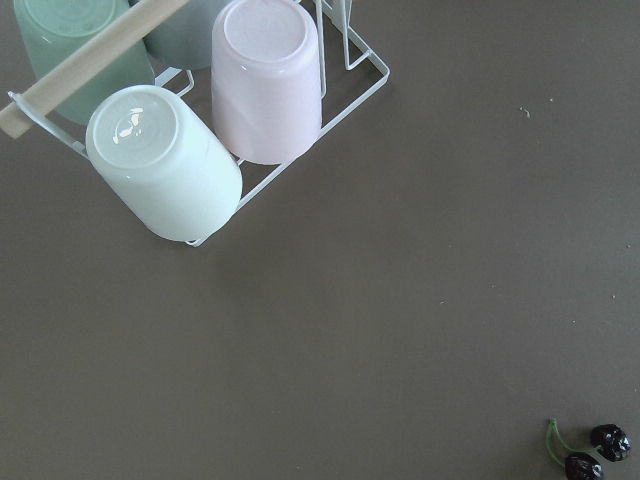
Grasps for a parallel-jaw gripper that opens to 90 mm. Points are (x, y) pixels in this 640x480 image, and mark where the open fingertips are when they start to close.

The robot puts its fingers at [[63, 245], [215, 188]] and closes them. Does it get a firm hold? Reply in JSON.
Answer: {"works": false, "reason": "slips"}

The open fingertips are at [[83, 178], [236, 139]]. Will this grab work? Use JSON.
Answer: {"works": true}

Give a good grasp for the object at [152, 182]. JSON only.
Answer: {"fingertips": [[114, 217], [218, 114]]}

